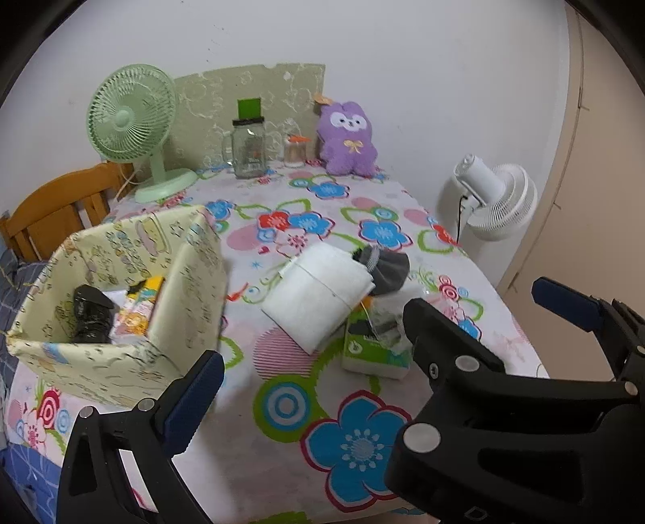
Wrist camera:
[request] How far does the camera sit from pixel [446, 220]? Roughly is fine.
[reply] It's 0.87 metres away.
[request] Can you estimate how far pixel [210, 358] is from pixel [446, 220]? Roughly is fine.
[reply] ~0.97 metres
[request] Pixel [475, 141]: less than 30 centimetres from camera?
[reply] nope
